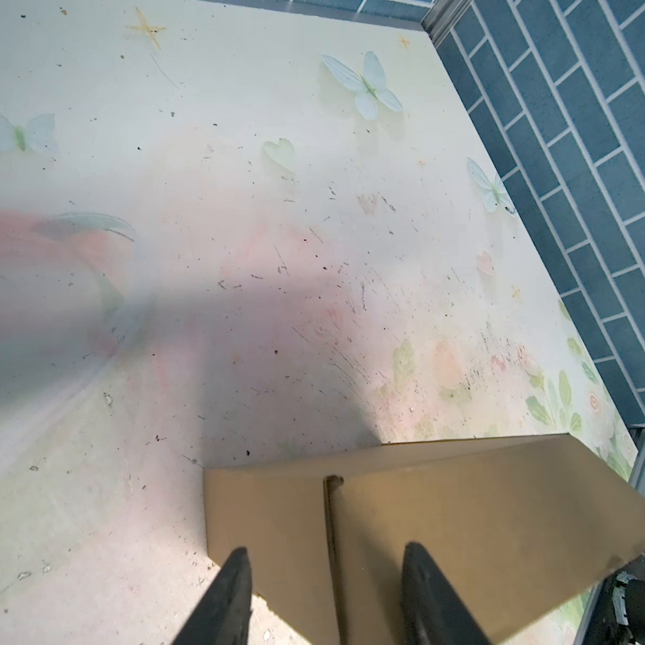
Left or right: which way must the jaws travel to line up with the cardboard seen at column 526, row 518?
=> right
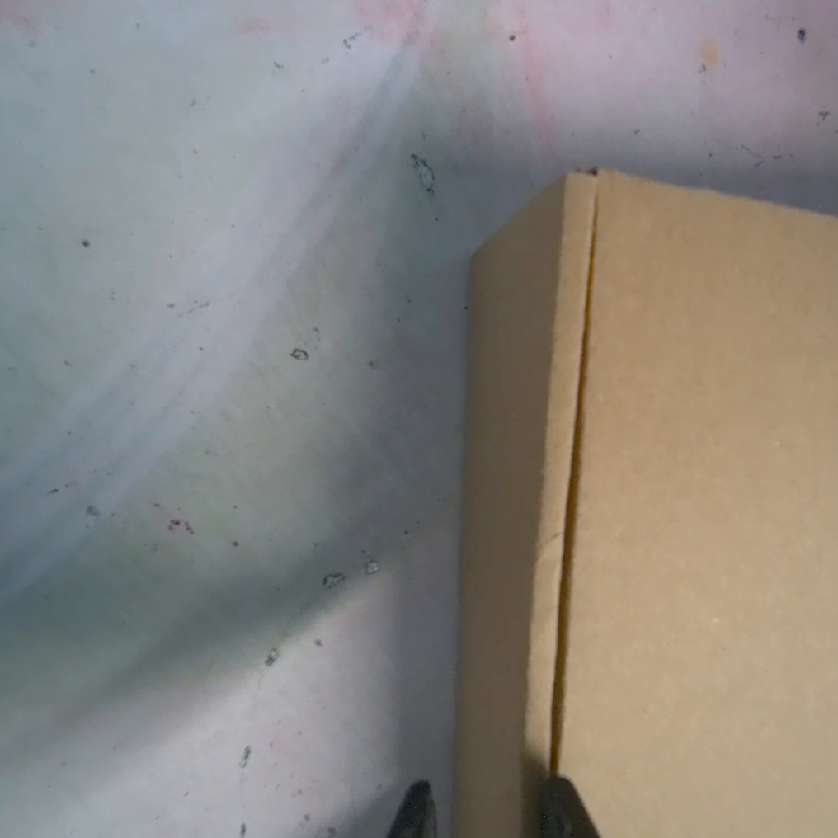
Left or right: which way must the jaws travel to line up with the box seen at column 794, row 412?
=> right
